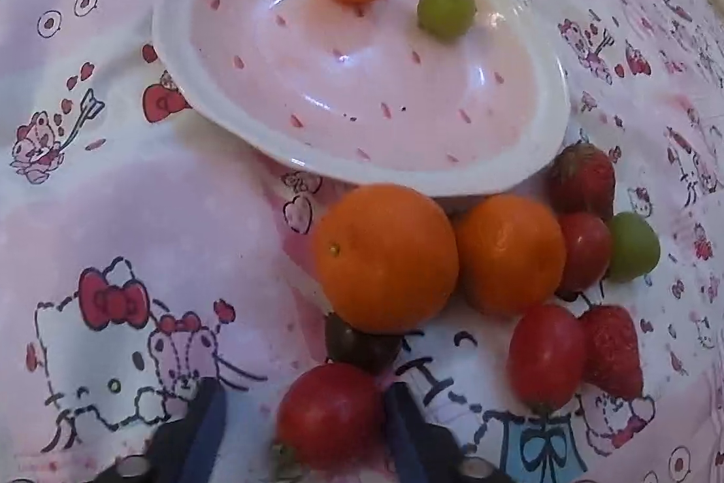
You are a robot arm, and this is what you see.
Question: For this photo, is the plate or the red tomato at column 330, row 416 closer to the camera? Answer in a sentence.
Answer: Of the plate and the red tomato at column 330, row 416, nearest the camera position is the red tomato.

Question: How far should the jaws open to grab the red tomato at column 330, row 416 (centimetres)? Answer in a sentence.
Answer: The width of the red tomato at column 330, row 416 is 3.1 cm.

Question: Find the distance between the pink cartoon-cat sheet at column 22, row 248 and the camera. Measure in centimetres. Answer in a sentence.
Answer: The pink cartoon-cat sheet lies at roughly 11.3 cm from the camera.

